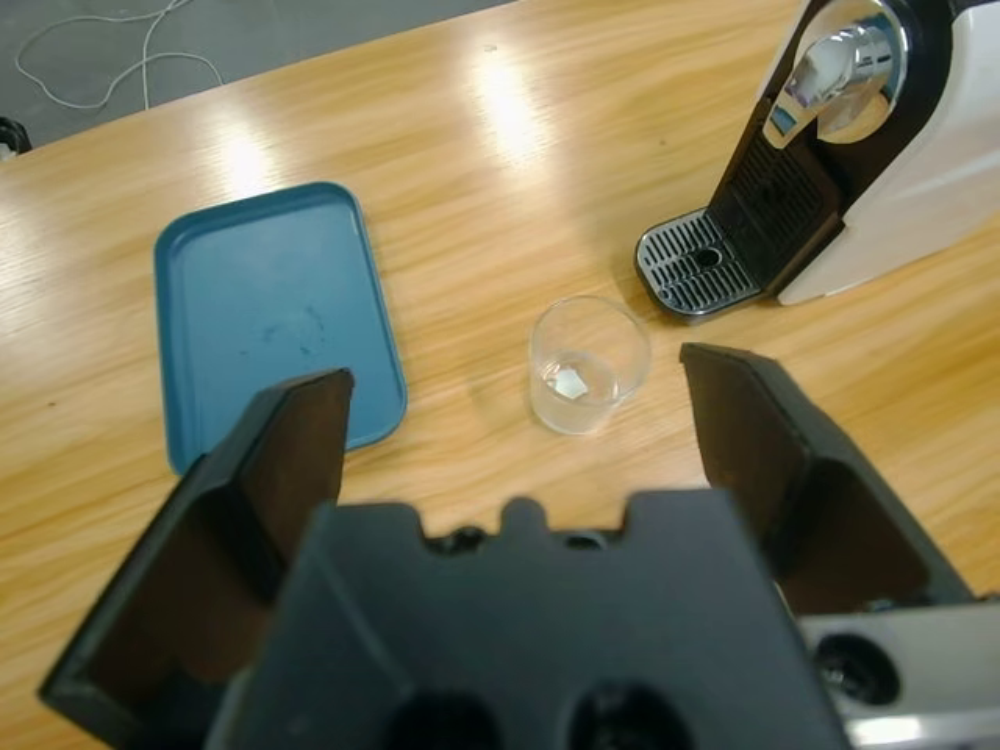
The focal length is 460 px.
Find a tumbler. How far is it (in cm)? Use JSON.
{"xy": [585, 366], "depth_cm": 35.3}
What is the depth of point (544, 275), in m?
0.379
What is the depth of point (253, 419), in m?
0.086
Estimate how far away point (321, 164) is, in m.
0.415
